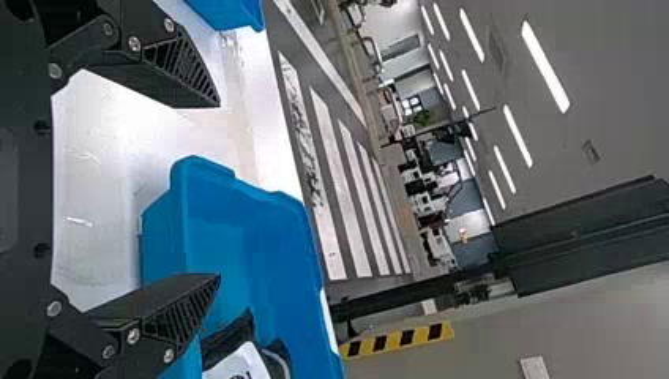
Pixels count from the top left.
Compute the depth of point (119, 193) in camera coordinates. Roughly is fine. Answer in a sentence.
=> Point (119, 193) has a depth from the camera of 0.3 metres.
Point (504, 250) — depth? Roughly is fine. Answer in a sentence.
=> Point (504, 250) has a depth from the camera of 1.5 metres.
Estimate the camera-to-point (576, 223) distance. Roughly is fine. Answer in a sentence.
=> Point (576, 223) is at a depth of 1.5 metres.
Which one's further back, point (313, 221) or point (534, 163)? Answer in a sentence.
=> Of point (313, 221) and point (534, 163), the camera is farther from point (534, 163).
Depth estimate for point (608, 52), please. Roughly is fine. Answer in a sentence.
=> The distance from the camera to point (608, 52) is 3.0 metres.
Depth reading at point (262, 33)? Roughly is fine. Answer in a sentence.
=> The estimated depth of point (262, 33) from the camera is 0.8 metres.
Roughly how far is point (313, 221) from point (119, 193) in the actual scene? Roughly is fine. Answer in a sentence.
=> As the crow flies, point (313, 221) to point (119, 193) is 2.4 metres.
